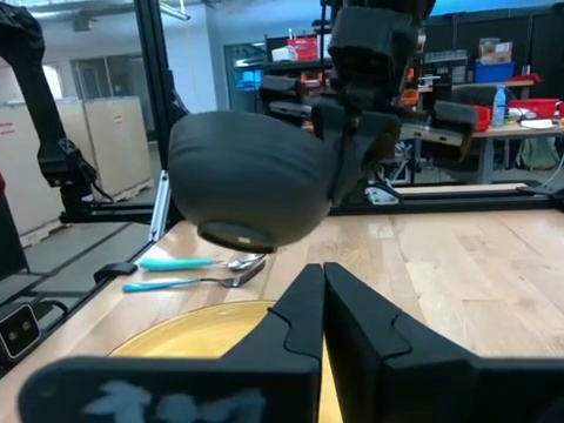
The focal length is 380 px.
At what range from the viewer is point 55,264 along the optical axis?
2.753 metres

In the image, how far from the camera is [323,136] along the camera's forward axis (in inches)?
12.21

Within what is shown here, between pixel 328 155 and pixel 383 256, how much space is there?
12.36 inches

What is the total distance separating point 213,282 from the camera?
523mm

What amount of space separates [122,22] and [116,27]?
0.295 feet

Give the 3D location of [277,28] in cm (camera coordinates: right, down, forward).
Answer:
(-5.0, -224.8, 465.7)

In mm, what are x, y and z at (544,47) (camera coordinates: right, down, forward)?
(2557, -1596, 3641)

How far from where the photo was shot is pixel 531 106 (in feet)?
7.709

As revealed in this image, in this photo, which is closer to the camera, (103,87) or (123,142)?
(123,142)

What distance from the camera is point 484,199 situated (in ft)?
2.365

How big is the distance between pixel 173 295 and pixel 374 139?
34.1 cm

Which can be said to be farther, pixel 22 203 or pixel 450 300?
pixel 22 203

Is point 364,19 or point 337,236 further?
point 337,236

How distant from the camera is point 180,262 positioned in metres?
0.575

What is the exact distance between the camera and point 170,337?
0.384 metres

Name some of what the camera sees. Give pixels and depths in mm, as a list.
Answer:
- black bowl (247,176): 257 mm

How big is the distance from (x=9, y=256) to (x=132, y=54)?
9.744 feet

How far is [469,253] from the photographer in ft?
1.792
